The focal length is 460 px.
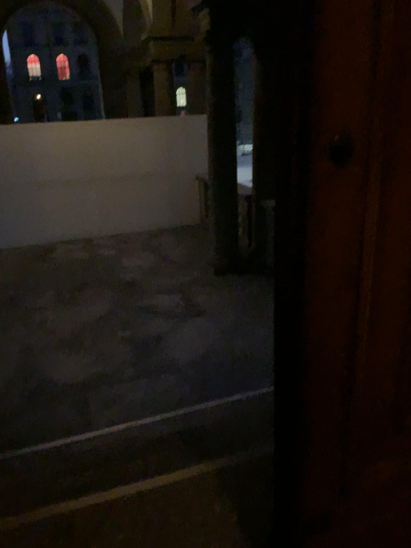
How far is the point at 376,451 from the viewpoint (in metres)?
1.40

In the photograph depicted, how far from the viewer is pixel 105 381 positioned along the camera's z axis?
4.12 m

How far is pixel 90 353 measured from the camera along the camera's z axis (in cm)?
463

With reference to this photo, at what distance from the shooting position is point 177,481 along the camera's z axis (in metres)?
1.98

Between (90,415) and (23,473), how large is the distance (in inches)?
46.0

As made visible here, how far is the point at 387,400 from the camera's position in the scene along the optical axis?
4.48ft

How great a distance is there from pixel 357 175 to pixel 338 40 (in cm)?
29

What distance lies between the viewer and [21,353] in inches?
184

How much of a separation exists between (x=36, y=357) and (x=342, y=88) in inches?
170

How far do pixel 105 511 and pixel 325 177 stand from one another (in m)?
1.57

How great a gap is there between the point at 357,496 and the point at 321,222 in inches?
36.3

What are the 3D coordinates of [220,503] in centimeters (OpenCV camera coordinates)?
(6, 95, 185)

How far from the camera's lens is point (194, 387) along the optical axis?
12.9 ft

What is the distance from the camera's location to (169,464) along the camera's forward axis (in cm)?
218

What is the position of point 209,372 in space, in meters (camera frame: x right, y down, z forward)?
(0.05, 0.95, 4.16)

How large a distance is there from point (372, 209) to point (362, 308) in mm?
258

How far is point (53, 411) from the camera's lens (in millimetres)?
3723

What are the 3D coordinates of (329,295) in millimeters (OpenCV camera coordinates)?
(315, 69, 1148)
